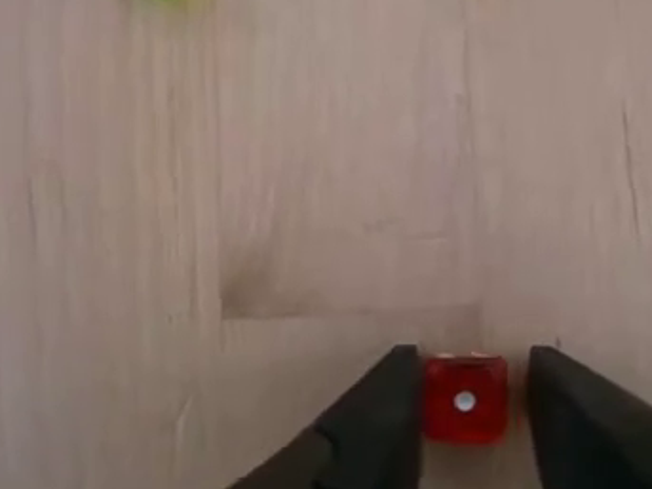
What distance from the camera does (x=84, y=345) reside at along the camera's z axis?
4.58 inches

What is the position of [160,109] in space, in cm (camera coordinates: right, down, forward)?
(-3.0, -2.5, 12.0)

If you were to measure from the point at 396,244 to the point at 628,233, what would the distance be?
0.134 feet

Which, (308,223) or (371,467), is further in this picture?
(308,223)

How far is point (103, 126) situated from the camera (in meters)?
0.122

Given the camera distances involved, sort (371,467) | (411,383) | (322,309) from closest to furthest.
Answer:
(371,467), (411,383), (322,309)

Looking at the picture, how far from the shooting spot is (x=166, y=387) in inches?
4.43

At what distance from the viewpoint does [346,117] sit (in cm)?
11.4

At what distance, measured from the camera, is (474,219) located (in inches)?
4.20

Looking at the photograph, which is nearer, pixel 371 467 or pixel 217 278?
pixel 371 467

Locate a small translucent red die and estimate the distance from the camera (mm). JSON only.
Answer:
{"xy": [464, 396], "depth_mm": 99}

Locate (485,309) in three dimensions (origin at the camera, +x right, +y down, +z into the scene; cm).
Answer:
(2.8, 1.1, 10.4)

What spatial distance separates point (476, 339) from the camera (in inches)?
4.09

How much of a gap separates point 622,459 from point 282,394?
61 mm

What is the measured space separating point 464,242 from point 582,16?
47 mm

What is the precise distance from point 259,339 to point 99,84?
56 millimetres

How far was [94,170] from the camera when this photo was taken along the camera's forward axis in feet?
0.397

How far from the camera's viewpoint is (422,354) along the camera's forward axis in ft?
0.346
